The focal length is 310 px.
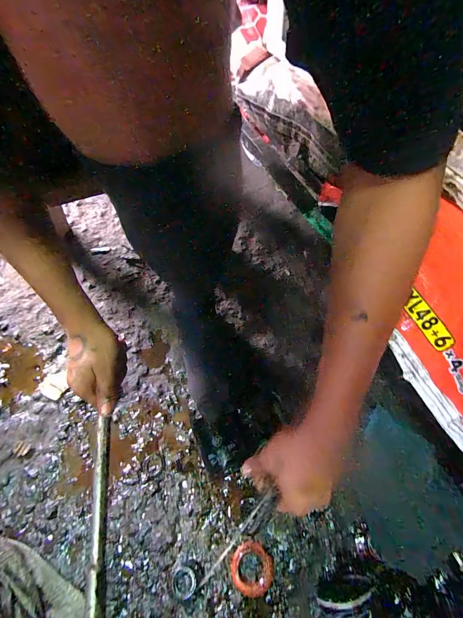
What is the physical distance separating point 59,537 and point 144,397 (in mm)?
209

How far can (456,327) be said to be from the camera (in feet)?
1.172

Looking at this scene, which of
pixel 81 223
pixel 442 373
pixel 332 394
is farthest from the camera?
pixel 81 223

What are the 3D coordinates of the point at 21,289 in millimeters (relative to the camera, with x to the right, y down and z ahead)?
(-425, -40, 619)

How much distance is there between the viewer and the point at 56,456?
1.545 feet

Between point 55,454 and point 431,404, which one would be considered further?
point 55,454

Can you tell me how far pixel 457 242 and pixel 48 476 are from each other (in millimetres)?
640

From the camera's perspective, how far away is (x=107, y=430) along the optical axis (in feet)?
1.192

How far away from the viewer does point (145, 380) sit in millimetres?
530

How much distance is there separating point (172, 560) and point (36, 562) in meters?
0.177

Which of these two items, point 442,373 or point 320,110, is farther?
point 320,110

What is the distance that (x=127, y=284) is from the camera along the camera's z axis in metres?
0.628

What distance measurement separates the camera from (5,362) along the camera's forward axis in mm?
553

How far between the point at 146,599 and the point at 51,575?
0.126 meters

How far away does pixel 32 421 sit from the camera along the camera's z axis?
1.619 feet

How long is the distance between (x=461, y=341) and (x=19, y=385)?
0.666 meters

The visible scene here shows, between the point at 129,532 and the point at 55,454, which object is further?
the point at 55,454

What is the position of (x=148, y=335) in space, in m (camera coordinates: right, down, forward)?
(-0.156, 0.050, 0.575)

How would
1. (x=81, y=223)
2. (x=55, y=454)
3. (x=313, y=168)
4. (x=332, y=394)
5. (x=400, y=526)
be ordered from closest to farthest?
(x=332, y=394)
(x=400, y=526)
(x=55, y=454)
(x=313, y=168)
(x=81, y=223)

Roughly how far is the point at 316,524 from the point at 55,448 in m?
0.404

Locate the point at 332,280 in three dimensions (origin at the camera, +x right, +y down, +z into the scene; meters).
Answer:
(0.092, -0.026, 0.278)

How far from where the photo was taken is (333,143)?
444 mm

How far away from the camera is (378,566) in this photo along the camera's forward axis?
0.396 meters
